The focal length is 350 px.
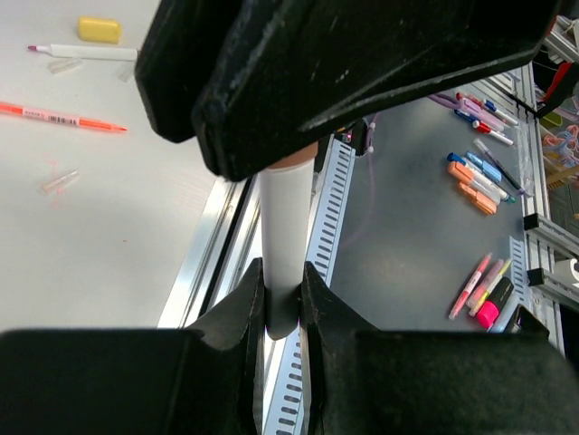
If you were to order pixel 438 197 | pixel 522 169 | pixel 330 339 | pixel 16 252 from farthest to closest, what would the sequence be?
pixel 522 169 > pixel 438 197 > pixel 16 252 > pixel 330 339

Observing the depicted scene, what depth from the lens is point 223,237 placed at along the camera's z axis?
401 millimetres

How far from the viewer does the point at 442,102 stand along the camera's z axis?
2.196ft

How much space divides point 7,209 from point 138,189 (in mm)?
113

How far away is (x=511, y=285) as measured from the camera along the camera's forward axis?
568 millimetres

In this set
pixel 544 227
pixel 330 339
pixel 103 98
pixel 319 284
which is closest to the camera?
pixel 330 339

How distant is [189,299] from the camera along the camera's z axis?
360 millimetres

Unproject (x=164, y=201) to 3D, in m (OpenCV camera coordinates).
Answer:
(-0.136, -0.021, 0.379)

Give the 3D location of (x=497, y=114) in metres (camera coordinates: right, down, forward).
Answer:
(0.436, -0.224, 0.738)

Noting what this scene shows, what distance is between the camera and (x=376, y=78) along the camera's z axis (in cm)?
6.3

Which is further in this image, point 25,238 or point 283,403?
point 283,403

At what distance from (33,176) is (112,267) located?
0.114 metres

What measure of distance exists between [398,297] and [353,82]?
0.455 m

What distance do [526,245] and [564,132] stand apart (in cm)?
210.3

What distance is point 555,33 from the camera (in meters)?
1.004

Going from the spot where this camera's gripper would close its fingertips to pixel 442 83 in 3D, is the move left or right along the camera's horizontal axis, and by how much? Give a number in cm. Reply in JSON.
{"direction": "right", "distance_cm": 3.2}

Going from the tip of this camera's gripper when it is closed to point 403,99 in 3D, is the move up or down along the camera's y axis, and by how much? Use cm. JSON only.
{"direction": "up", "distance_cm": 4.3}

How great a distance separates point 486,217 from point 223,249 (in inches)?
18.59

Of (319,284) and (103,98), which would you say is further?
(103,98)

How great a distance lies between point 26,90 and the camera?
13.91 inches

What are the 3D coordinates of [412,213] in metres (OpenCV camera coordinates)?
(0.185, -0.011, 0.537)

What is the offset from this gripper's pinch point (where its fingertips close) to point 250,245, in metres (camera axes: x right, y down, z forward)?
(-0.045, 0.009, 0.258)

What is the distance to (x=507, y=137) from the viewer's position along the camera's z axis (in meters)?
0.723

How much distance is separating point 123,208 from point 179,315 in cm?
12.2

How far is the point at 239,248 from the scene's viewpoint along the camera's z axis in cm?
40.3

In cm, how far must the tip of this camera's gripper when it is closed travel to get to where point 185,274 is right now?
24.4

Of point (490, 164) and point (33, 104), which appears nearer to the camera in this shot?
point (33, 104)
